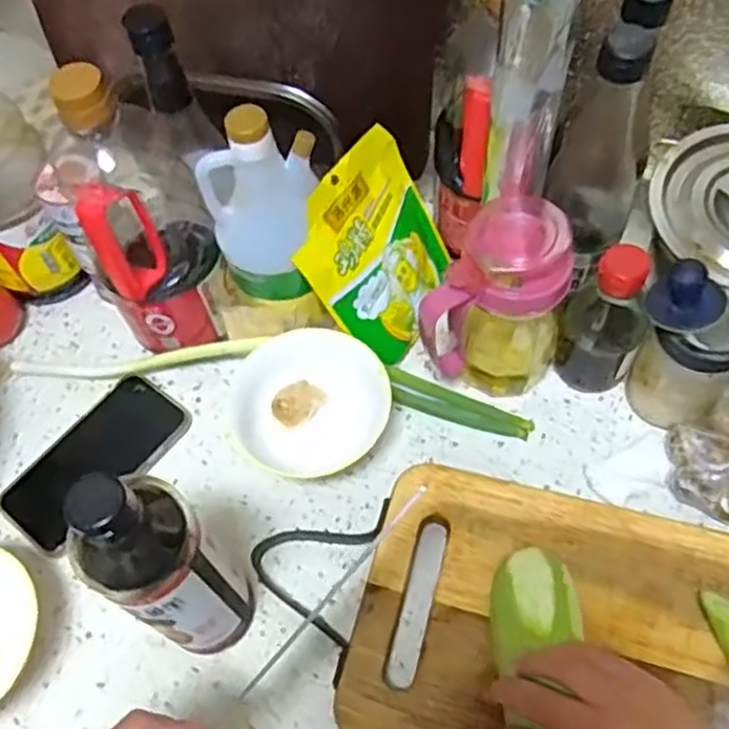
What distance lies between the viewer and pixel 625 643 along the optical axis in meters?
0.493

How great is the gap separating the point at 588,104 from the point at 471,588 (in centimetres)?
35.5

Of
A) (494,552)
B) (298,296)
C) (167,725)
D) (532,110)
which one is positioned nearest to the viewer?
(167,725)

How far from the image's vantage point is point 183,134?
582mm

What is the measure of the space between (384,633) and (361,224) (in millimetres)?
300

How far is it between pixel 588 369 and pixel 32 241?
1.544 ft

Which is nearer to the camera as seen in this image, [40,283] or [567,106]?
[567,106]

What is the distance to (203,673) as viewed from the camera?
0.522 m

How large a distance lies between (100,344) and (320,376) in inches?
8.79

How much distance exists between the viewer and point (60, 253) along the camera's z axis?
64.4cm

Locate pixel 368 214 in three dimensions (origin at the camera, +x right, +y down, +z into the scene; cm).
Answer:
(0.3, -11.7, 58.2)

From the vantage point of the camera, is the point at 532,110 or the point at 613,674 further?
the point at 532,110

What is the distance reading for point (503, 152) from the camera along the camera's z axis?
498 millimetres

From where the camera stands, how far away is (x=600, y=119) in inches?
21.27

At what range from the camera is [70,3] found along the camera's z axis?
63.0 cm

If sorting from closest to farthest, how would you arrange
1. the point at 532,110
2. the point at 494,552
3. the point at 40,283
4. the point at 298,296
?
the point at 532,110 < the point at 494,552 < the point at 298,296 < the point at 40,283

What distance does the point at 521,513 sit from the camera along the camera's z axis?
1.786 feet

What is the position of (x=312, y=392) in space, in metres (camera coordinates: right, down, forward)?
(-0.041, 0.022, 0.591)

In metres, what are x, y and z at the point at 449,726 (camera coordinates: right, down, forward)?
(0.054, 0.230, 0.475)

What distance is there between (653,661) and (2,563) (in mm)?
462

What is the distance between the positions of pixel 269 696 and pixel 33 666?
0.172 m

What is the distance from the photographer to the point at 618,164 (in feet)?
1.805
